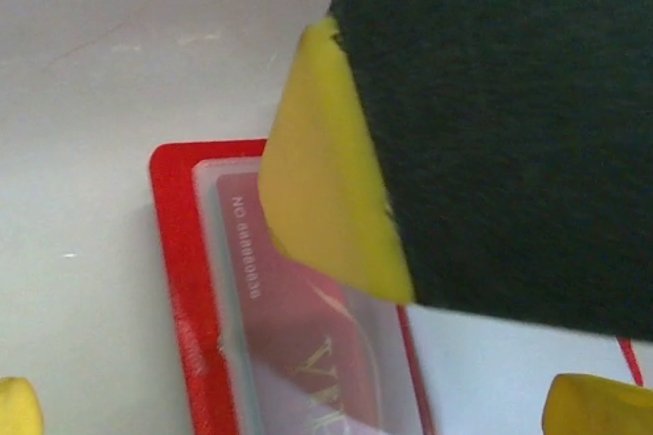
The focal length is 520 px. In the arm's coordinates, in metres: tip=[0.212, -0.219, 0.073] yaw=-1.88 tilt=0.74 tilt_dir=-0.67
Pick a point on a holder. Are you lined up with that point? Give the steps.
Holder: at (187, 331)
Spot straight below the gripper: (237, 381)
Gap right in the picture ~ -0.013 m
Gap up in the picture ~ 0.013 m
Picture right, in the arm's axes = (cos(yaw), sin(yaw)) = (cos(-1.88), sin(-1.88)) = (-0.304, -0.953)
Picture up, in the arm's axes = (-sin(yaw), cos(yaw)) = (0.953, -0.304)
Move = gap right * picture right + gap up * picture up = -0.013 * (-0.304, -0.953) + 0.013 * (0.953, -0.304) = (0.016, 0.008) m
New position = tip + move = (0.212, -0.219) + (0.016, 0.008) = (0.228, -0.211) m
Distance to move = sqrt(0.016**2 + 0.008**2) = 0.018 m
Lined up (within 0.02 m)? 0.018 < 0.02, so yes
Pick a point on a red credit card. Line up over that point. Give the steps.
Red credit card: at (308, 356)
Spot straight below the gripper: (237, 381)
Gap right in the picture ~ 0.020 m
Gap up in the picture ~ 0.005 m
Picture right, in the arm's axes = (cos(yaw), sin(yaw)) = (cos(-1.88), sin(-1.88)) = (-0.304, -0.953)
Picture up, in the arm's axes = (-sin(yaw), cos(yaw)) = (0.953, -0.304)
Move = gap right * picture right + gap up * picture up = 0.020 * (-0.304, -0.953) + 0.005 * (0.953, -0.304) = (-0.001, -0.021) m
New position = tip + move = (0.212, -0.219) + (-0.001, -0.021) = (0.211, -0.240) m
Distance to move = sqrt((-0.001)**2 + (-0.021)**2) = 0.021 m
Lined up before the move (within 0.02 m)? 0.021 >= 0.02, so no
